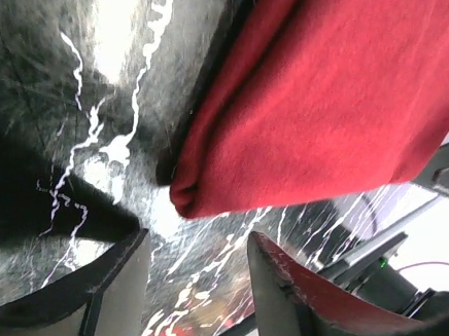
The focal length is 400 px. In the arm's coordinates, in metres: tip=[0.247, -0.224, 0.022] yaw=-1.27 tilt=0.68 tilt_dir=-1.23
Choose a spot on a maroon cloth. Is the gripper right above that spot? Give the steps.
Maroon cloth: pixel (372, 37)
Where the gripper would land: (173, 215)
Gap right in the picture ≈ 0.069 m
Gap up in the picture ≈ 0.060 m
Picture right, in the arm's axes = (cos(yaw), sin(yaw)) = (cos(-1.27), sin(-1.27)) = (0.296, -0.955)
Picture up, in the arm's axes = (-sin(yaw), cos(yaw)) = (0.955, 0.296)
Move = gap right × picture right + gap up × picture up = 0.069 × (0.296, -0.955) + 0.060 × (0.955, 0.296) = (0.078, -0.048) m
Goal = tip + move = (0.247, -0.224) + (0.078, -0.048) = (0.325, -0.272) m
Length of the move = √(0.078² + (-0.048)²) = 0.092 m
Lined up (within 0.02 m)? 0.092 ≥ 0.02, so no
